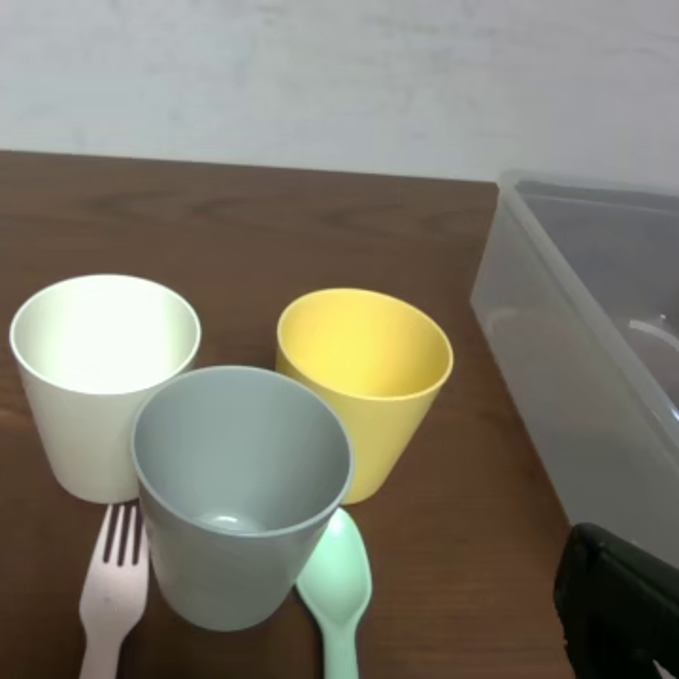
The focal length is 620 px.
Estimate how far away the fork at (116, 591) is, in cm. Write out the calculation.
Actual span ≈ 2.5 cm
Opposite edges: (86, 585), (147, 598)
Apparent span = sqrt((147 - 86)^2 + (598 - 585)^2) = 62 px
Depth = focal length * actual span / apparent span = 620 * 2.5 / 62 = 25.0 cm
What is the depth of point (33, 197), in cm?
50.5
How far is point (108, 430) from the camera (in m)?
0.24
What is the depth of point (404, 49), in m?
0.55
